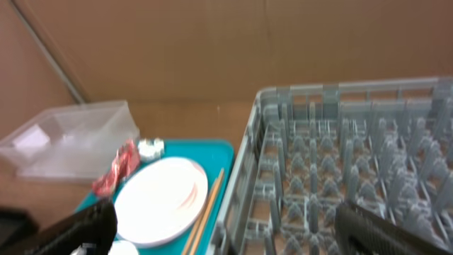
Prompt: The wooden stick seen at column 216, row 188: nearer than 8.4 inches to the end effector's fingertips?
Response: No.

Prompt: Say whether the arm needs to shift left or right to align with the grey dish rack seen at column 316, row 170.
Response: Right.

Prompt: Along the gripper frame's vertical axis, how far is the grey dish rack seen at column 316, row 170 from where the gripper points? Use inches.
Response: Down by 6.4 inches.

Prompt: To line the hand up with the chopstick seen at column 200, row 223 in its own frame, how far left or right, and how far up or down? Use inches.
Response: Left by 1.6 inches and down by 9.4 inches.

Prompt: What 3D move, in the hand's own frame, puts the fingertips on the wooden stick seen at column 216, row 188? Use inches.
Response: Left by 0.7 inches, down by 8.5 inches and forward by 10.9 inches.

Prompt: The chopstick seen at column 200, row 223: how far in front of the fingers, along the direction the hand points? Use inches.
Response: 8.4 inches.

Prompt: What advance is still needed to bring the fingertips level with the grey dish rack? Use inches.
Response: 10.2 inches.

